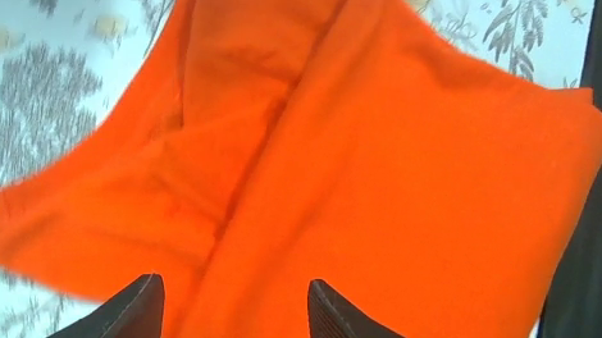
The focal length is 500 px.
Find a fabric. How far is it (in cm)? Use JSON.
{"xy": [441, 183], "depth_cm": 23.8}
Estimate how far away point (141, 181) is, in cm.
22.8
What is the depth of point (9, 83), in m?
0.25
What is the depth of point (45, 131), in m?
0.25
